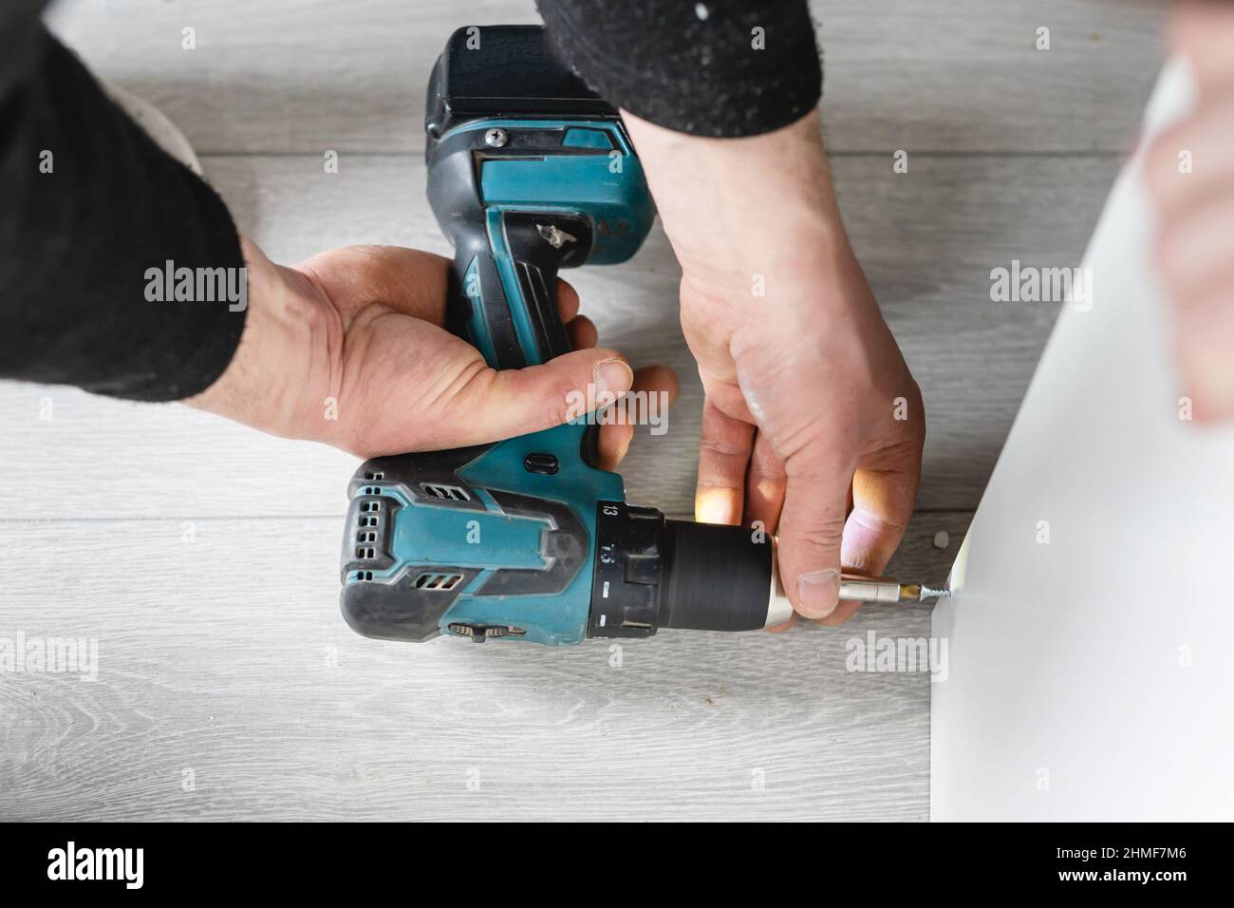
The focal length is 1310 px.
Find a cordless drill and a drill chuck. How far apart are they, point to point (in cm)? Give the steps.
Cordless drill: pixel (550, 481), depth ~ 54.6 cm
Drill chuck: pixel (679, 576), depth ~ 52.9 cm
Gap in the image plane ~ 6.5 cm
Depth gap = 54.6 - 52.9 = 1.7 cm
Straight-line distance = sqrt(gap in the image plane**2 + depth gap**2) = sqrt(6.5**2 + 1.7**2) = 6.7 cm
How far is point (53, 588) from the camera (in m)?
0.620
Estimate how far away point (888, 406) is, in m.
0.531
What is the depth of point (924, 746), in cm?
59.5
